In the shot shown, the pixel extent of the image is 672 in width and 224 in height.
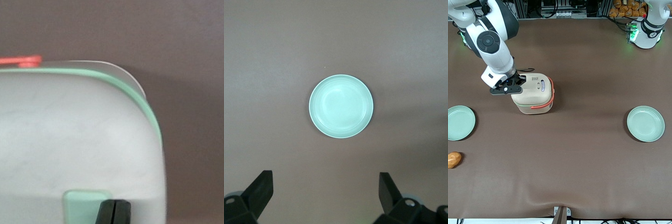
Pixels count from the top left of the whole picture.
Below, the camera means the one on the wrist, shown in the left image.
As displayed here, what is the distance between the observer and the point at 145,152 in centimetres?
17.2

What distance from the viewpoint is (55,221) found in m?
0.18

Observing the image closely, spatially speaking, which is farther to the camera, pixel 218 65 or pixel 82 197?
pixel 218 65

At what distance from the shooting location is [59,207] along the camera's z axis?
0.575 feet

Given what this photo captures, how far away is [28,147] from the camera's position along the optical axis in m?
0.17

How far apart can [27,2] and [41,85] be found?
201 mm

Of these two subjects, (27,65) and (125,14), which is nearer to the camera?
(27,65)

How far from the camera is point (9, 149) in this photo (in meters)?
0.17

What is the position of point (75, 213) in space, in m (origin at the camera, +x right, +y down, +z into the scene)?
(-0.021, 0.059, 0.174)

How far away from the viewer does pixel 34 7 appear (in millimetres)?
337

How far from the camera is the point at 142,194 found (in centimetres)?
17.0

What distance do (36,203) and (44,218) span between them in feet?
0.03

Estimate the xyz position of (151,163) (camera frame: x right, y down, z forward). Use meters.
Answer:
(0.024, 0.030, 0.173)

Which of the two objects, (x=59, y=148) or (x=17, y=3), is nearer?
(x=59, y=148)

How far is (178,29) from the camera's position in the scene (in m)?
0.33

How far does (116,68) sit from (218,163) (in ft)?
0.58

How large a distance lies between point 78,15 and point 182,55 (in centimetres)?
12.7
